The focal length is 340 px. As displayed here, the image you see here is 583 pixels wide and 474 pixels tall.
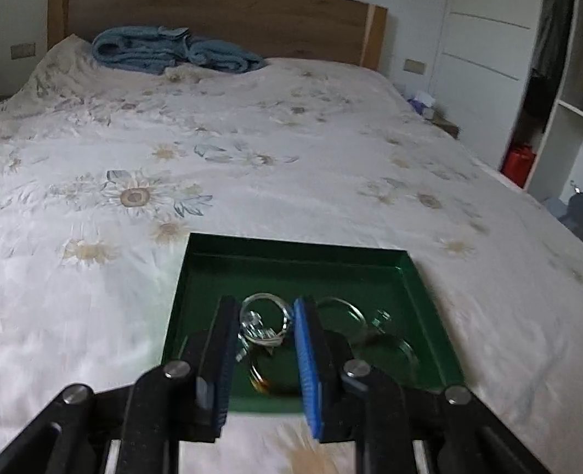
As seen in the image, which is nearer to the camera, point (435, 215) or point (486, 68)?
point (435, 215)

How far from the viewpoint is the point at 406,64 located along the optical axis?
6.146 feet

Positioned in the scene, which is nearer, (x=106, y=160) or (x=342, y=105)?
(x=106, y=160)

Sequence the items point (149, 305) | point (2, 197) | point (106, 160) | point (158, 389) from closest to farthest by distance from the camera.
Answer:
point (158, 389) → point (149, 305) → point (2, 197) → point (106, 160)

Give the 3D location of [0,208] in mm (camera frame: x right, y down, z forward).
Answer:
(-490, -40, 411)

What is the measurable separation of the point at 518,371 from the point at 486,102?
1.744m

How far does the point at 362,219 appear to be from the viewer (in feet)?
1.857

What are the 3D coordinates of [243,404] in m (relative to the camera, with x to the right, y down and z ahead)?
(-0.039, 0.145, 0.265)

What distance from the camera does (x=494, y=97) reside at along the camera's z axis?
4.908 feet

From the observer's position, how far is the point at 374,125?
1.057 meters

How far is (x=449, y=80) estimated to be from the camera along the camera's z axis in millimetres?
1832

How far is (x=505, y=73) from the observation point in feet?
4.516

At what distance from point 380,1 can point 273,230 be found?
181.1cm

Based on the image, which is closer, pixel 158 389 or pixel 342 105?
pixel 158 389

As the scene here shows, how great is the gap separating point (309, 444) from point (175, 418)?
23.7cm

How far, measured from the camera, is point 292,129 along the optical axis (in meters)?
0.900

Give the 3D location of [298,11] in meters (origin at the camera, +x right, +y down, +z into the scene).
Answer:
(0.054, -1.167, 1.470)

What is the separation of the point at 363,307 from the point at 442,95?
2036 millimetres

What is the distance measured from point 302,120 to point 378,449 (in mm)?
1009

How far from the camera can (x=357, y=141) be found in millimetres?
904

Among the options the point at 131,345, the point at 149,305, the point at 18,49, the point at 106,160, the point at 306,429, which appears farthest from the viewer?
the point at 18,49

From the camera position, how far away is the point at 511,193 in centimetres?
81.5

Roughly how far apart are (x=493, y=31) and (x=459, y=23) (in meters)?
0.309
